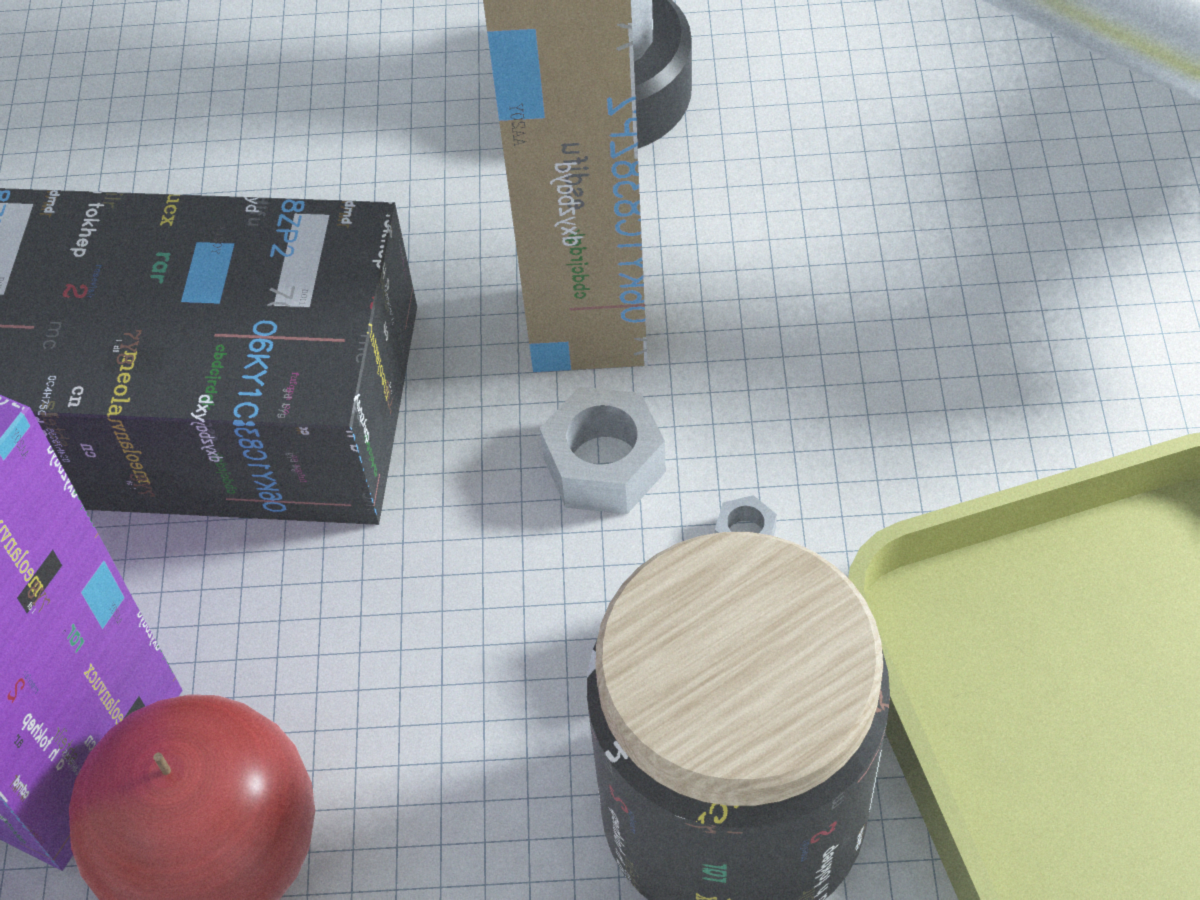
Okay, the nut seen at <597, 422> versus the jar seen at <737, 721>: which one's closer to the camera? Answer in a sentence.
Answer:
The closer one is the jar.
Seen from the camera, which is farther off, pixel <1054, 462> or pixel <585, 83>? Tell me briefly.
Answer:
Probably pixel <1054, 462>.
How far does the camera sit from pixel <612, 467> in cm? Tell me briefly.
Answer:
Looks like 64.2cm.
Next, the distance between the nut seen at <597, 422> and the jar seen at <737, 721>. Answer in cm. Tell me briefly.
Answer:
~19.7cm
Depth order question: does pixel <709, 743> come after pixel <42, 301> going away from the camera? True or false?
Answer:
False.
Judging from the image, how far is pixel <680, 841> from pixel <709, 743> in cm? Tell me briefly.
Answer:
Roughly 4.1cm in a straight line.
